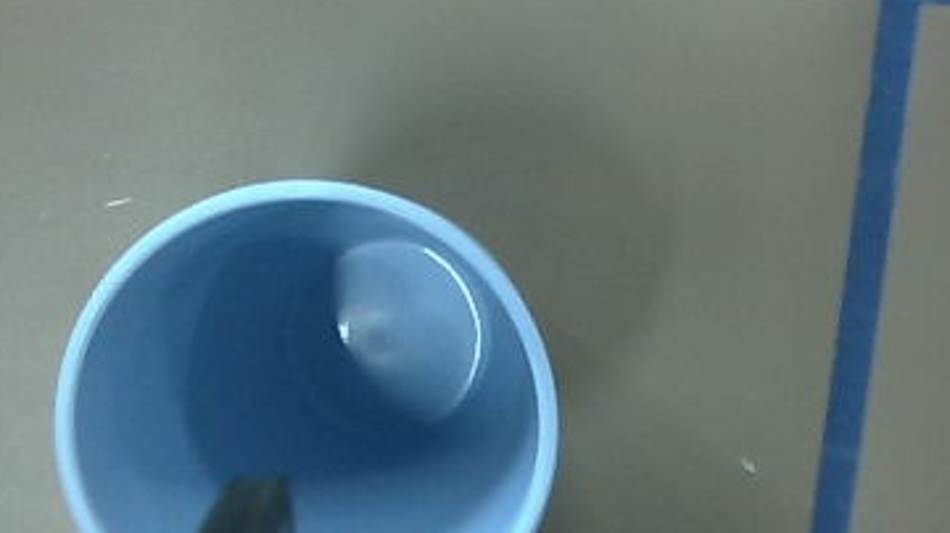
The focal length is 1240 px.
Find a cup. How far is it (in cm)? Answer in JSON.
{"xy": [315, 333], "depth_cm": 29.3}
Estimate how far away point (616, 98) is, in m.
0.292
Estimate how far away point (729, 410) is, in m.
0.297
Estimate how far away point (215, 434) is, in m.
0.244
